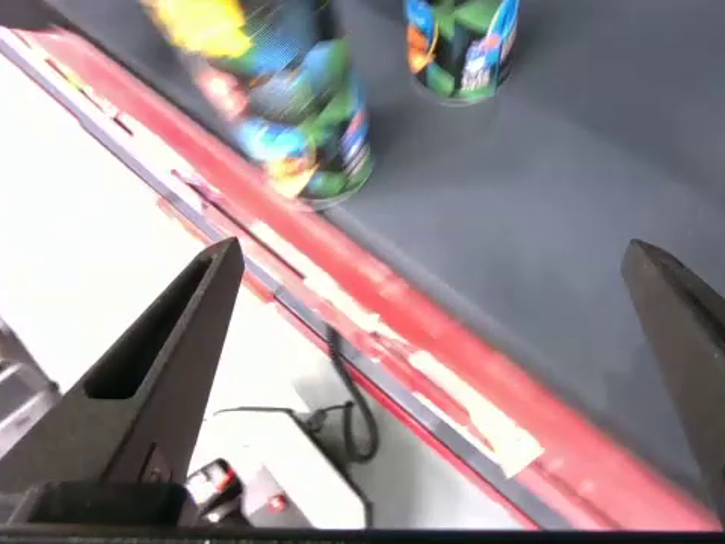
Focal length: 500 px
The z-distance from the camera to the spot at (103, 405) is 77 millimetres.
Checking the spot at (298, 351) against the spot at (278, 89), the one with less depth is the spot at (278, 89).
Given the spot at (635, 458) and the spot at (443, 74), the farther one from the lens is the spot at (443, 74).
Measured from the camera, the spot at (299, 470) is 961 millimetres away.
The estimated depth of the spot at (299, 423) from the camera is 1022 millimetres.
